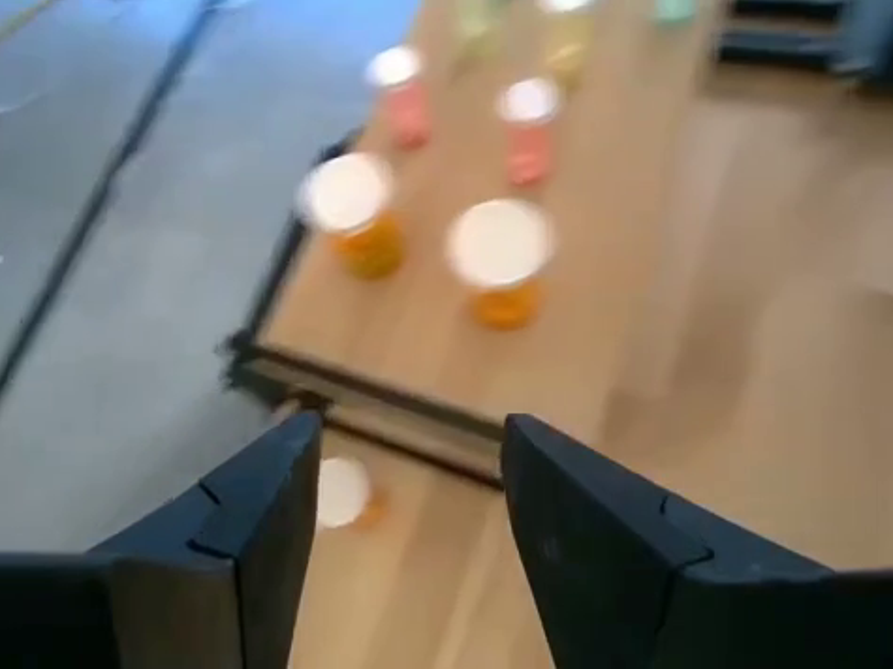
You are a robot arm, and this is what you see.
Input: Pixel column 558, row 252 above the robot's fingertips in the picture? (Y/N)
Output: Y
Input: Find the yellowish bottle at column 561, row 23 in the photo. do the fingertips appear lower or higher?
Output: Lower
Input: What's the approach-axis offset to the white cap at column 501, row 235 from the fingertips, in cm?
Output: 20 centimeters
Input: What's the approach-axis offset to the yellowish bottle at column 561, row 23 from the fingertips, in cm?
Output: 30 centimeters
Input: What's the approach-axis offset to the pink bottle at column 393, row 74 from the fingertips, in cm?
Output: 30 centimeters
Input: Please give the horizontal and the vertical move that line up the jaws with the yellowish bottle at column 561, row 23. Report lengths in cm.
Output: Right: 11 centimeters; up: 11 centimeters
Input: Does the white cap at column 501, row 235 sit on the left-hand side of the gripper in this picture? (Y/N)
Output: N
